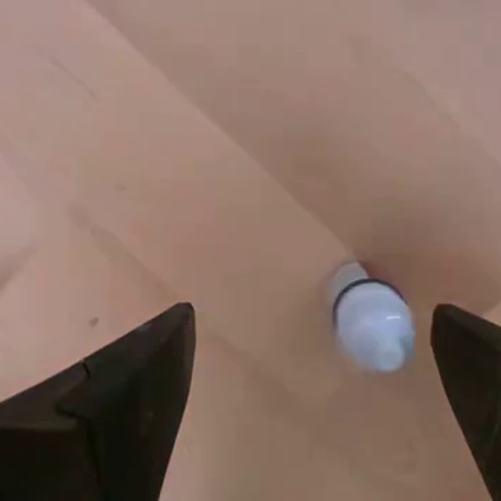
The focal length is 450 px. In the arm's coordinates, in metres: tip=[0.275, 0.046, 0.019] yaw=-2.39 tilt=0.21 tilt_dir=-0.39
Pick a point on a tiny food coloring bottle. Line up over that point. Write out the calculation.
Tiny food coloring bottle: at (369, 323)
Where the gripper would land: (323, 292)
Error right in the picture ~ 0.010 m
Error up in the picture ~ 0.002 m
Picture right, in the arm's axes = (cos(yaw), sin(yaw)) = (cos(-2.39), sin(-2.39)) = (-0.731, -0.683)
Picture up, in the arm's axes = (-sin(yaw), cos(yaw)) = (0.683, -0.731)
Move = error right * picture right + error up * picture up = 0.010 * (-0.731, -0.683) + 0.002 * (0.683, -0.731) = (-0.006, -0.008) m
New position = tip + move = (0.275, 0.046) + (-0.006, -0.008) = (0.269, 0.038) m
Length of the move = sqrt((-0.006)**2 + (-0.008)**2) = 0.010 m
Already lined up (within 0.02 m)? 0.010 < 0.02, so yes
